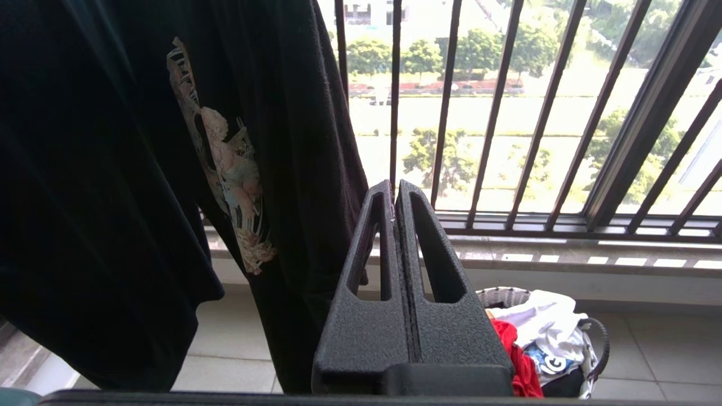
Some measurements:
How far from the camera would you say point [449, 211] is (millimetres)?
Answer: 1197 millimetres.
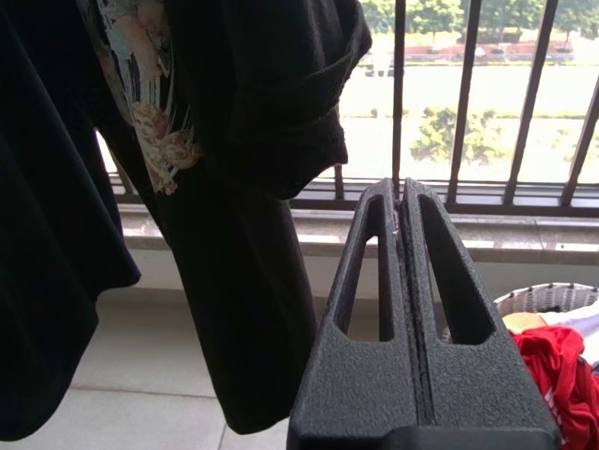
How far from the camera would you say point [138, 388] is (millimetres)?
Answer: 1202 millimetres.
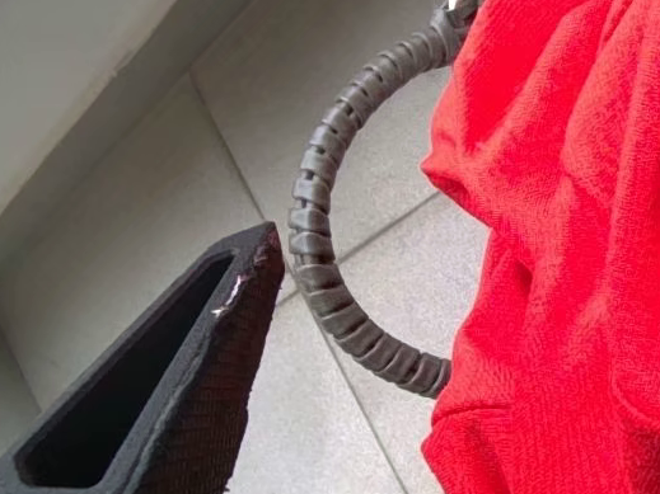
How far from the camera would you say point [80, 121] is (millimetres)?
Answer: 851 millimetres.
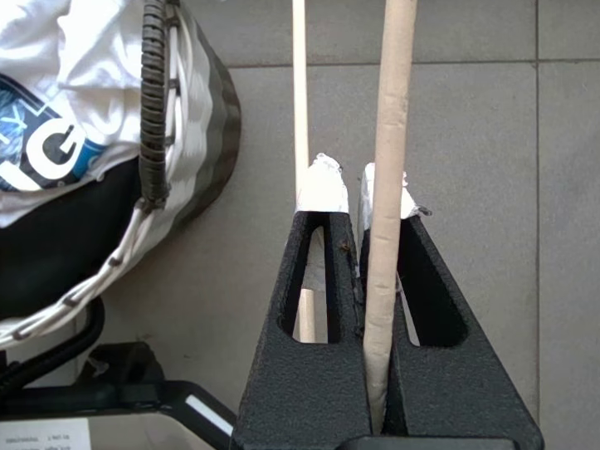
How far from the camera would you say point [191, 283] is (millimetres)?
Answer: 702 millimetres.
